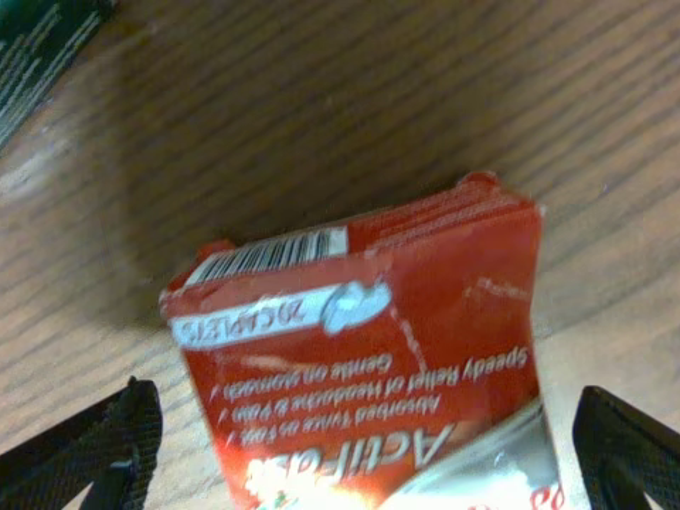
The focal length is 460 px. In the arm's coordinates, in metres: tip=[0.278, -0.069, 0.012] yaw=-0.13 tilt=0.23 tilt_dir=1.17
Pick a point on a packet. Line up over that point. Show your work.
Packet: at (350, 326)
Where the gripper would land: (365, 421)
Gap right in the picture ≈ -0.003 m
Gap up in the picture ≈ 0.026 m
Picture right, in the arm's axes = (cos(yaw), sin(yaw)) = (cos(-0.13), sin(-0.13)) = (0.992, -0.130)
Picture up, in the arm's axes = (-sin(yaw), cos(yaw)) = (0.130, 0.992)
Move = gap right · picture right + gap up · picture up = -0.003 · (0.992, -0.130) + 0.026 · (0.130, 0.992) = (0.000, 0.026) m
New position = tip + move = (0.278, -0.069) + (0.000, 0.026) = (0.278, -0.043) m
Distance to move = √(0.000² + 0.026²) = 0.026 m
Lined up before the move (within 0.02 m)? 0.026 ≥ 0.02, so no
